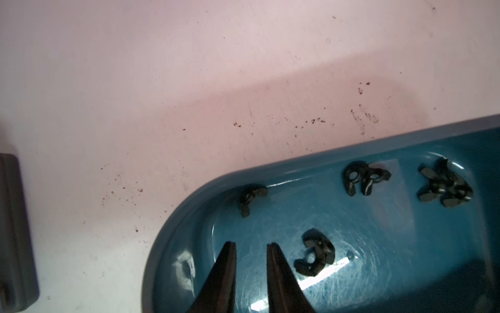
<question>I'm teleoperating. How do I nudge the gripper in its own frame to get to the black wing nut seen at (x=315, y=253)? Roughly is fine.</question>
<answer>right by 5 cm, down by 4 cm, forward by 3 cm</answer>
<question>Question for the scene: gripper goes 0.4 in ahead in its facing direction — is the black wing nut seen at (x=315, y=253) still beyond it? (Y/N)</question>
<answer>Y</answer>
